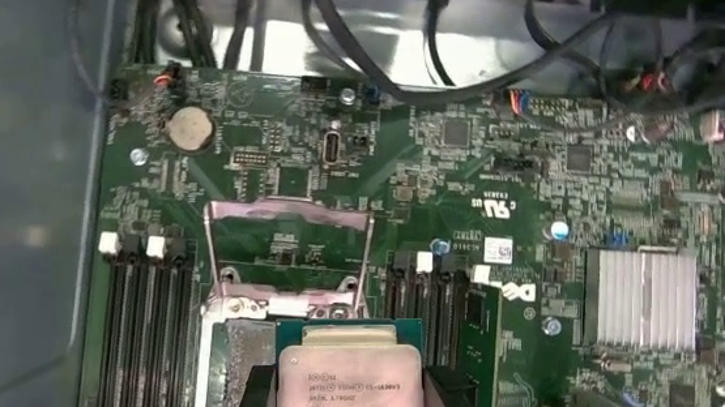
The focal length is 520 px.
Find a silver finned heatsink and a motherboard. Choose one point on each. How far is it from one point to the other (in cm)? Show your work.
Silver finned heatsink: pixel (640, 305), depth ≈ 22.7 cm
Motherboard: pixel (564, 261), depth ≈ 23.8 cm
Gap in the image plane ≈ 3.4 cm
Depth gap = 23.8 - 22.7 = 1.1 cm
Total distance = √(gap in the image plane² + depth gap²) = √(3.4² + 1.1²) = 3.6 cm
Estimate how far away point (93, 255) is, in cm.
23.7
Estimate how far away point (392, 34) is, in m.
0.260
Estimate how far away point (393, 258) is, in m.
0.222
